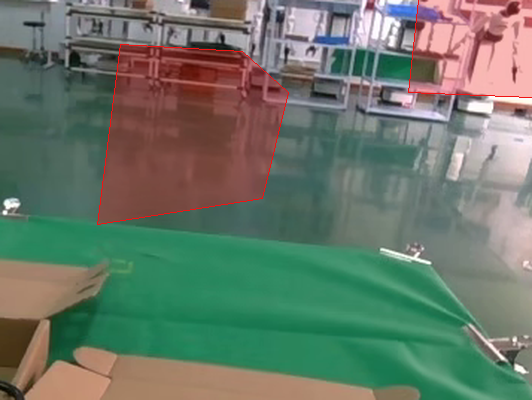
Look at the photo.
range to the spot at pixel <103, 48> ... 552 centimetres
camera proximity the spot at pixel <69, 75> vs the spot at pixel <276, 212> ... the spot at pixel <276, 212>
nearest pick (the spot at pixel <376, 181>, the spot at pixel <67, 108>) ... the spot at pixel <376, 181>
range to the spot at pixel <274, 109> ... 549 centimetres
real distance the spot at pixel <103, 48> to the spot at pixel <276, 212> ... 318 centimetres
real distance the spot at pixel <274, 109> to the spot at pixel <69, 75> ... 205 centimetres
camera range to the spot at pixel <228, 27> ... 541 centimetres
